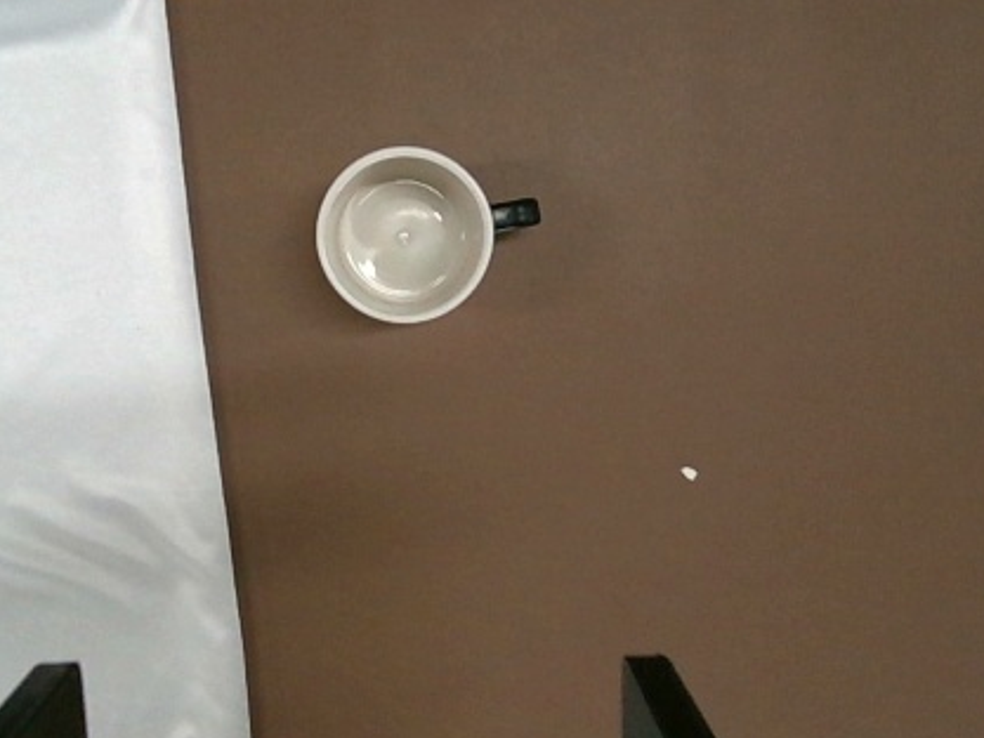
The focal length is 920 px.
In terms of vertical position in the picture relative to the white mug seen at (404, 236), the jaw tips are further down.
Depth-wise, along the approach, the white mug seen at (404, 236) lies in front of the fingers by 41 cm.
